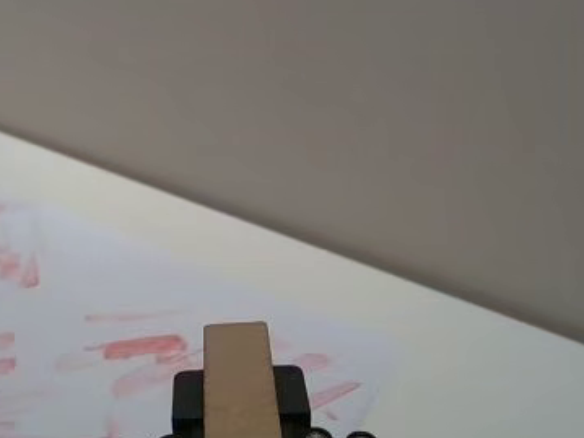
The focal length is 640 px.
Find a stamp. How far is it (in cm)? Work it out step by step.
Location: (239, 393)
Edge pixels: (204, 423), (280, 419)
Apparent span = √((280 - 204)² + (423 - 419)²) = 76 px
Real span ≈ 1.8 cm
Depth = focal length · real span / apparent span = 640 · 1.8 / 76 = 15.2 cm
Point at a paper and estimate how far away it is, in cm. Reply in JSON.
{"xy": [26, 339], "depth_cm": 34.0}
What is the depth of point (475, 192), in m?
0.34
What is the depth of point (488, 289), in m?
0.36
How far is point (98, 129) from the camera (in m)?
0.47
